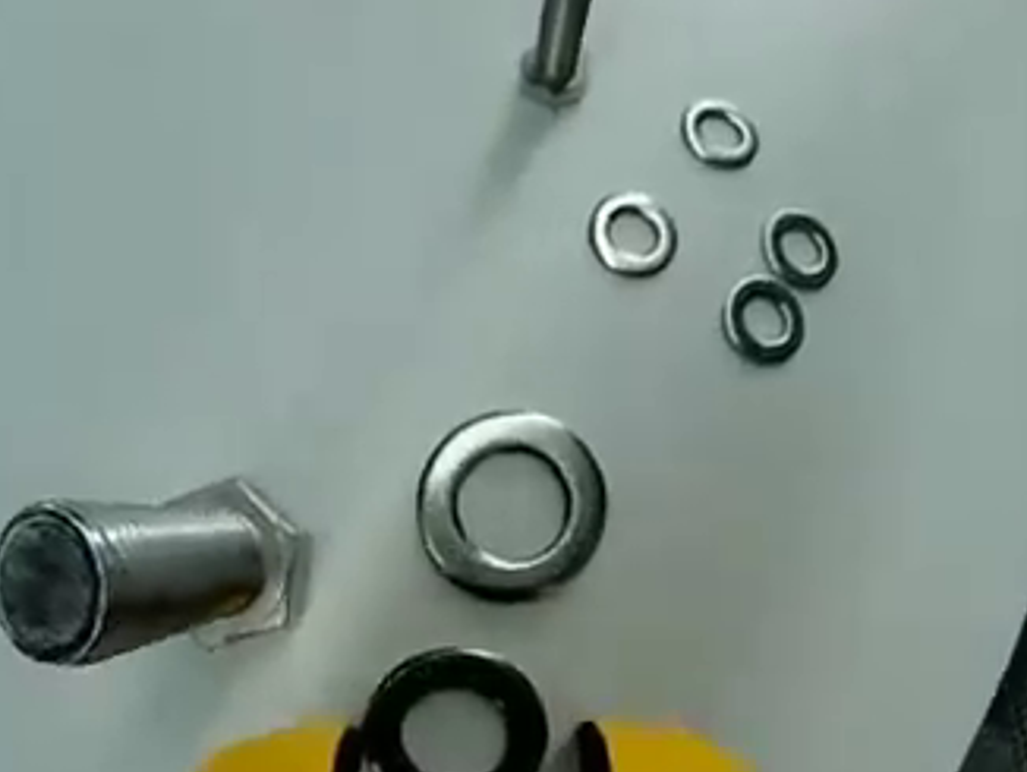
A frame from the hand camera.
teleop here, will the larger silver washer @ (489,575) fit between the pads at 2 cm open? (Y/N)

N.

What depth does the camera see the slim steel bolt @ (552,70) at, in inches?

5 in.

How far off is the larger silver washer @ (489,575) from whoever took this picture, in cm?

13 cm.

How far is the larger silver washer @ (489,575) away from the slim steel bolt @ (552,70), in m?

0.11 m.

